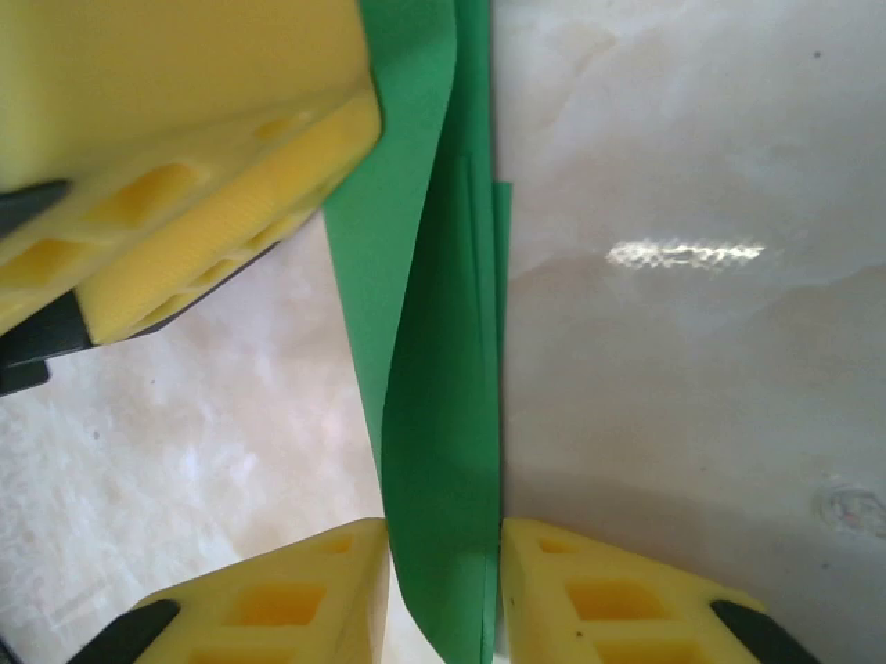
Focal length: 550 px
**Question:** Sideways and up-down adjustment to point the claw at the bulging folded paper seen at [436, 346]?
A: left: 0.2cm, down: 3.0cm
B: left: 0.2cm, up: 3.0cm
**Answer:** B

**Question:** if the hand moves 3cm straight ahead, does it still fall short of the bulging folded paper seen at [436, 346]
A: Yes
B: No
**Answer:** B

